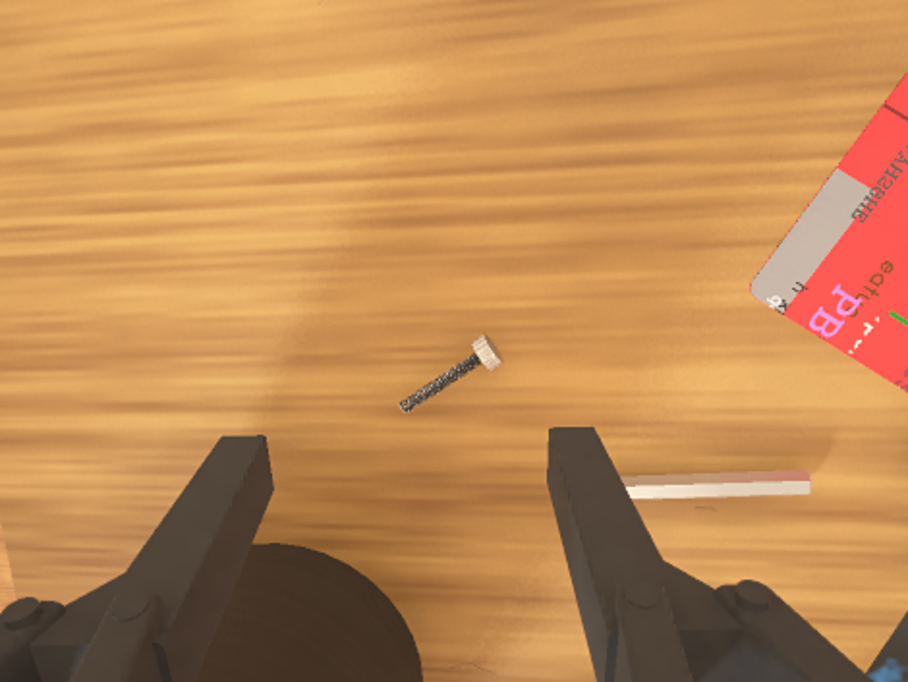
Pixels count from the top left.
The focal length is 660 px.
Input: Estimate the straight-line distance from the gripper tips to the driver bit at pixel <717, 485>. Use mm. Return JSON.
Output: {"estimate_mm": 89}
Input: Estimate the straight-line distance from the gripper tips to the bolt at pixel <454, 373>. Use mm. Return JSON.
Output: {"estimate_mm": 44}
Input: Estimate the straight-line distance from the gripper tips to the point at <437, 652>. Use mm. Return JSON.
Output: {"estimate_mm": 96}
